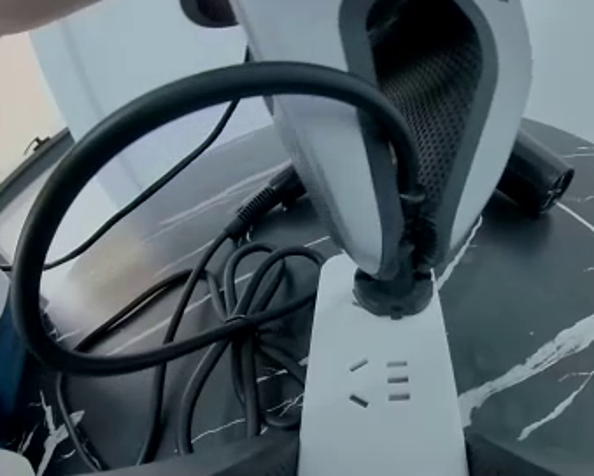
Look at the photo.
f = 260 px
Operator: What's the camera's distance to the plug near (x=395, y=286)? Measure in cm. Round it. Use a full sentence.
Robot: The camera sees the plug near (x=395, y=286) at a depth of 9 centimetres.
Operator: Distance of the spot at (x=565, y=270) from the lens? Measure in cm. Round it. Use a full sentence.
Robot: The camera sees the spot at (x=565, y=270) at a depth of 11 centimetres.
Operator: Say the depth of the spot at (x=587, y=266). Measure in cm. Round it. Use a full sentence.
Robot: From the lens, the spot at (x=587, y=266) is about 10 centimetres away.
